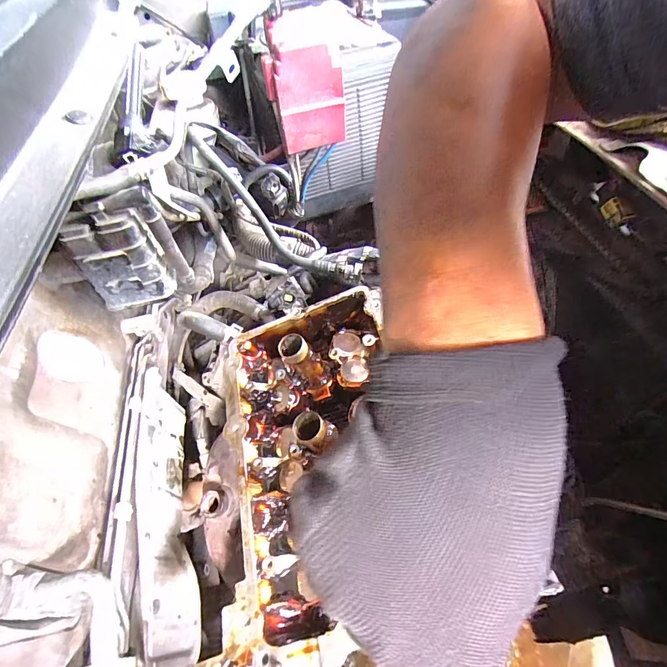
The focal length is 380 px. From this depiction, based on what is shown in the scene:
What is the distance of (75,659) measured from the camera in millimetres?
308

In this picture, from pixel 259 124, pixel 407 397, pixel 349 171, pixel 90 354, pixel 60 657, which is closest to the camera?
pixel 407 397

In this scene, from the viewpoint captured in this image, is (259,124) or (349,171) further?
(259,124)

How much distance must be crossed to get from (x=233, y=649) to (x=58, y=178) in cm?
33.2

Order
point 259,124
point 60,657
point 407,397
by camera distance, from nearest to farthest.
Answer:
point 407,397 < point 60,657 < point 259,124

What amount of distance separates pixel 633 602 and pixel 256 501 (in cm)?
52.9

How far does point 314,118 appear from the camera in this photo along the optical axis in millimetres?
433

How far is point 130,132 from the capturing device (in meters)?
0.469

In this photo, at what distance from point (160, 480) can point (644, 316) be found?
0.578 m

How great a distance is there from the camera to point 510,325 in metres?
0.121

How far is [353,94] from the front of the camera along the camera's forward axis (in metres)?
0.474

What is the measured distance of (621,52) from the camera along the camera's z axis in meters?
0.168

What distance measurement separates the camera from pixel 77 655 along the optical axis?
311 mm

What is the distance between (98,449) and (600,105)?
1.642ft

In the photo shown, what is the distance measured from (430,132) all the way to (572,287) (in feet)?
1.287

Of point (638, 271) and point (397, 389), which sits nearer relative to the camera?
point (397, 389)

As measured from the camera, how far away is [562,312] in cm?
47.0

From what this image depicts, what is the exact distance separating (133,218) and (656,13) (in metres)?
0.410

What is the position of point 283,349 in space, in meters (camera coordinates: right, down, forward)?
(-0.049, 0.016, 0.367)

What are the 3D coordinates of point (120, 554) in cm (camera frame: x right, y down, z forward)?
(-20.1, 20.9, 35.1)

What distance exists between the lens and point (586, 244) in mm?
460

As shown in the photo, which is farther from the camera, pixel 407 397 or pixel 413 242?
pixel 413 242

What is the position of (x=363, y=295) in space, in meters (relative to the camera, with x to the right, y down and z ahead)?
(0.033, -0.041, 0.413)
